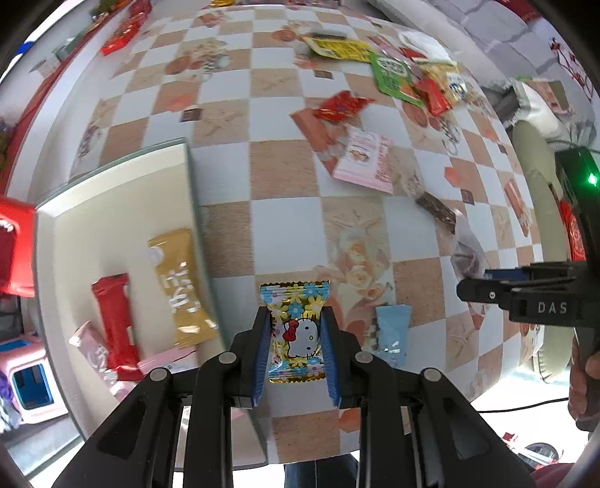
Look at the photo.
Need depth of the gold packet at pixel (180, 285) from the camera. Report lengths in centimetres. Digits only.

15.9

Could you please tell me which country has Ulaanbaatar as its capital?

It is Mongolia.

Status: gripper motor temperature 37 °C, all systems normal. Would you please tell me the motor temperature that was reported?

It is 37 °C.

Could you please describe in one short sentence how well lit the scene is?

The scene is brightly lit, so the objects are easy to see.

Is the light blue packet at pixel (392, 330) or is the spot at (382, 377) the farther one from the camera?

light blue packet at pixel (392, 330)

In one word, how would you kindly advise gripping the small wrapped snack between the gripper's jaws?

Gently

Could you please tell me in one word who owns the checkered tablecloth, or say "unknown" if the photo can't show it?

Unknown

